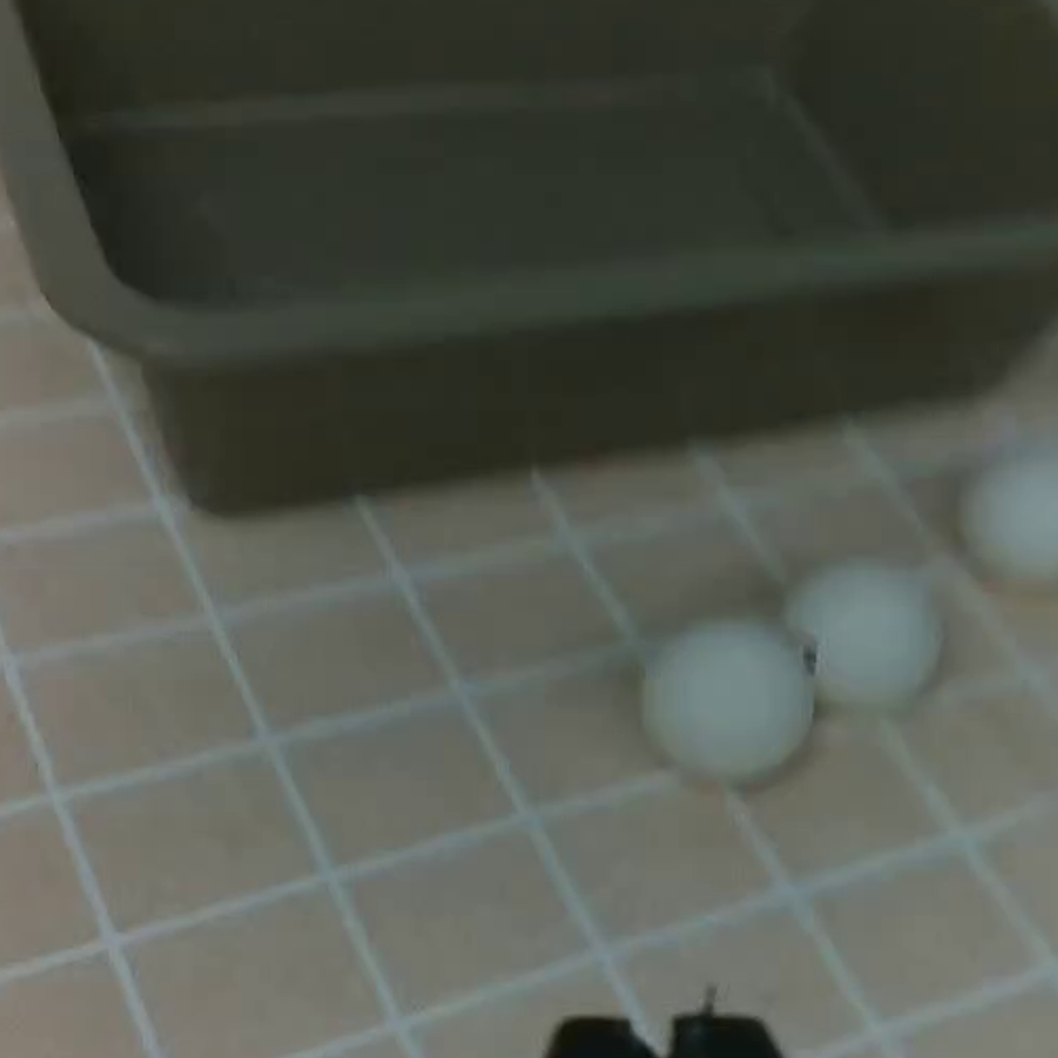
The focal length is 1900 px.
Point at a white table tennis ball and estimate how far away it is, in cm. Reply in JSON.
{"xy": [859, 613], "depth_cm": 47.3}
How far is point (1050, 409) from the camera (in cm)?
58.6
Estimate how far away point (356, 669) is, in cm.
45.5
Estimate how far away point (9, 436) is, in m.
0.48
